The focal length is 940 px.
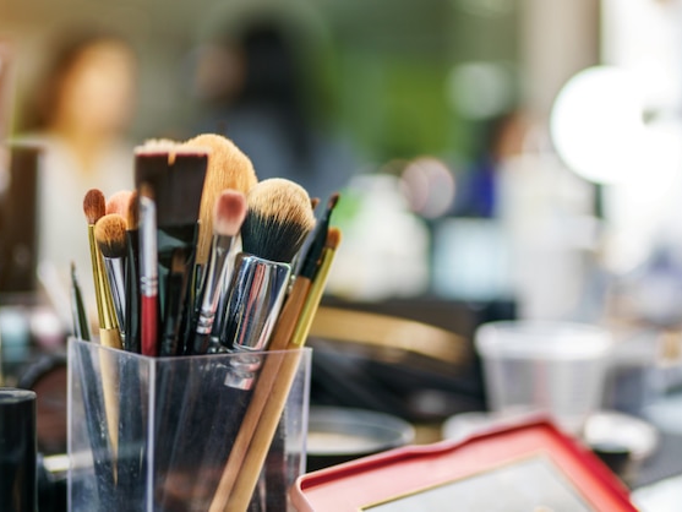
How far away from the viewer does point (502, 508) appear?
1.49 ft

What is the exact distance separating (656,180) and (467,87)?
323cm

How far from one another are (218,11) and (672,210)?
4.05 meters

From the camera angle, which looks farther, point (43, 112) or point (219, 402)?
point (43, 112)

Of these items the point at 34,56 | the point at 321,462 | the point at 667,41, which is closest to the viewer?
the point at 321,462

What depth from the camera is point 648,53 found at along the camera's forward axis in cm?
152

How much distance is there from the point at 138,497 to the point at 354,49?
547cm

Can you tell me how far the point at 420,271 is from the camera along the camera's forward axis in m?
1.97

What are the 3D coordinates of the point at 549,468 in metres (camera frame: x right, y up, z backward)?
(0.11, -0.11, -0.50)

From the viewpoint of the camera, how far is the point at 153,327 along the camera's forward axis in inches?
14.8

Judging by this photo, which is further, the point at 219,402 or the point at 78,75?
the point at 78,75

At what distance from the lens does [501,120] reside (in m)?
3.28

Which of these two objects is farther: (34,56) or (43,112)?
(34,56)

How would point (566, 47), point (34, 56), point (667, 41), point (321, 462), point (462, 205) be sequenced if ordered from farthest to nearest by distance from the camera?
point (34, 56) → point (462, 205) → point (566, 47) → point (667, 41) → point (321, 462)

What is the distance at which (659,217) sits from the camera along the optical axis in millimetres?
1541

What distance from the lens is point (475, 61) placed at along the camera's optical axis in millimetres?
4407

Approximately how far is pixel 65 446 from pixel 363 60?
5324 millimetres

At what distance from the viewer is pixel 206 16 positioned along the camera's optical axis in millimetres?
5171

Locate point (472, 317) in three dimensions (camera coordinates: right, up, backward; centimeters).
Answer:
(13, -6, -96)

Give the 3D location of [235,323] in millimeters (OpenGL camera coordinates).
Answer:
(-45, -29, -396)

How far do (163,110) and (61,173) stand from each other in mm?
3179

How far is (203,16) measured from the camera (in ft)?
17.0

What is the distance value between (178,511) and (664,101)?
1.31 meters
